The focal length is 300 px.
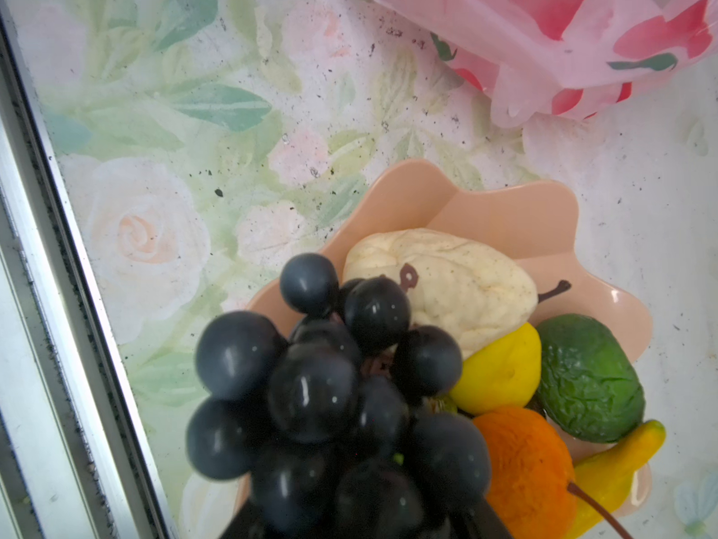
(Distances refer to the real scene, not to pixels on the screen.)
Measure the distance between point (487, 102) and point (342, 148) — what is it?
0.414 feet

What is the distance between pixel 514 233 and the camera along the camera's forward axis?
7.47 inches

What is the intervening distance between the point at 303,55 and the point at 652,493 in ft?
1.504

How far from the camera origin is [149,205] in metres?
0.177

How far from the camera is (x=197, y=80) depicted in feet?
0.617

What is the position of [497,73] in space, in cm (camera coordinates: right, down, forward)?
(8.1, -10.7, 18.2)

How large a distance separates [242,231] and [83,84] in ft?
0.352

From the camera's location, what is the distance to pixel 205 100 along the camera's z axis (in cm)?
18.8

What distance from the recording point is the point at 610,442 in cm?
16.2

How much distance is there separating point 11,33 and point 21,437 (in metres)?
0.195

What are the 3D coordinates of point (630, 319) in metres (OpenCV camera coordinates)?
(0.170, 0.029, 0.186)

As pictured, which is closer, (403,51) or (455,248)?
(455,248)

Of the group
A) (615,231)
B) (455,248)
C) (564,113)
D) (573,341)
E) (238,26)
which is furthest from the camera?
(615,231)

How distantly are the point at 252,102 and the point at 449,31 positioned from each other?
120 mm

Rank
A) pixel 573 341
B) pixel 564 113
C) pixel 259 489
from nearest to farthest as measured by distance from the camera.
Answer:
pixel 259 489 < pixel 573 341 < pixel 564 113

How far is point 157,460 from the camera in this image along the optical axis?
170 mm

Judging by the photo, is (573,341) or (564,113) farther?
(564,113)

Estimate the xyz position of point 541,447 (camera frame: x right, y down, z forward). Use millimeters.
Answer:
(76, 69, 122)

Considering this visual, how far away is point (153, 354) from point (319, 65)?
0.197m

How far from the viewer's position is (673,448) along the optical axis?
28.3 centimetres

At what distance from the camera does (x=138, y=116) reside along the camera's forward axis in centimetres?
17.8

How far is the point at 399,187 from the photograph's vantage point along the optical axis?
150 mm

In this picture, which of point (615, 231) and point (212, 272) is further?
point (615, 231)
